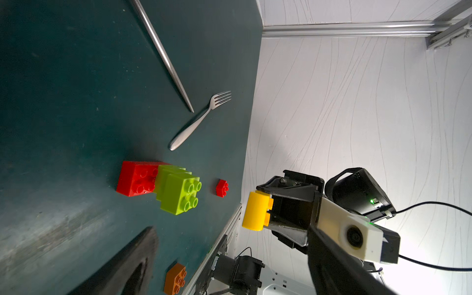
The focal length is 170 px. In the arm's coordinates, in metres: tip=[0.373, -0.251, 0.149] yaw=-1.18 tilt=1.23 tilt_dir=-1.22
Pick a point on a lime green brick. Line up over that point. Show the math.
Lime green brick: at (177, 185)
Where the gripper would land: (73, 179)
Offset right in the image ≈ 0.039 m
Offset up in the image ≈ -0.020 m
Image right, in the arm's axes = (cos(yaw), sin(yaw)) = (cos(-1.18), sin(-1.18)) = (0.381, -0.925)
Image up, in the arm's axes = (-sin(yaw), cos(yaw)) = (0.925, 0.381)
Move = offset right × image right + offset up × image up = 0.039 × (0.381, -0.925) + (-0.020) × (0.925, 0.381) = (-0.004, -0.044) m
Target = tip + move = (0.373, -0.251) + (-0.004, -0.044) = (0.369, -0.295) m
Length of the move = √((-0.004)² + (-0.044)²) = 0.044 m
Lined up before moving (within 0.02 m)? 0.044 ≥ 0.02, so no
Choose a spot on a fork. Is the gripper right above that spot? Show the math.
Fork: at (222, 97)
Where the gripper would land: (73, 179)
Offset right in the image ≈ 0.294 m
Offset up in the image ≈ -0.010 m (as if seen from straight overhead; perspective puts the point's pixel above the landing spot)
Image right, in the arm's axes = (cos(yaw), sin(yaw)) = (cos(-1.18), sin(-1.18)) = (0.381, -0.925)
Image up, in the arm's axes = (-sin(yaw), cos(yaw)) = (0.925, 0.381)
Move = offset right × image right + offset up × image up = 0.294 × (0.381, -0.925) + (-0.010) × (0.925, 0.381) = (0.103, -0.276) m
Target = tip + move = (0.373, -0.251) + (0.103, -0.276) = (0.476, -0.527) m
Length of the move = √(0.103² + (-0.276)²) = 0.295 m
Lined up (within 0.02 m)? 0.295 ≥ 0.02, so no
